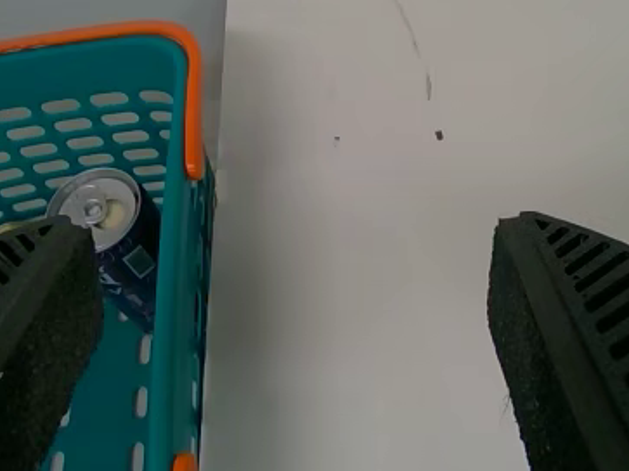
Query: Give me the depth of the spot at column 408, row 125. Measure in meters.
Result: ~0.384 m
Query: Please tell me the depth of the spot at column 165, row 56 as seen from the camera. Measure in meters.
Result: ~0.384 m
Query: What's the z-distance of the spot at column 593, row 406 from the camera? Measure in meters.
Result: ~0.078 m
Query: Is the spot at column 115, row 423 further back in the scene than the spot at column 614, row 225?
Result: Yes
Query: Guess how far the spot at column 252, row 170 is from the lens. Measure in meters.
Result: ~0.388 m
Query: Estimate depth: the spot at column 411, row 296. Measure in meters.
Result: ~0.339 m
